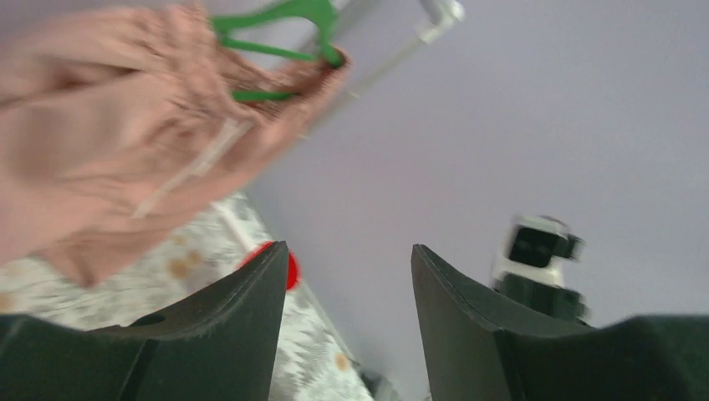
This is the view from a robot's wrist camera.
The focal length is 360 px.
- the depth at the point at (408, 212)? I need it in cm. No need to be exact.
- Maybe 78 centimeters.
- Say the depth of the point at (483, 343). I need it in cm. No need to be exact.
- It's roughly 7 centimeters from the lens.
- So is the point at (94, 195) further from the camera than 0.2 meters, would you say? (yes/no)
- Yes
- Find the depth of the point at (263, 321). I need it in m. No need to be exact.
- Looks like 0.11 meters.
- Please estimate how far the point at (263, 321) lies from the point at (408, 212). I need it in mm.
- Around 683 millimeters, point to point.
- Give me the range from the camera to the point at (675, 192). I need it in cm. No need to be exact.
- 62 centimeters.
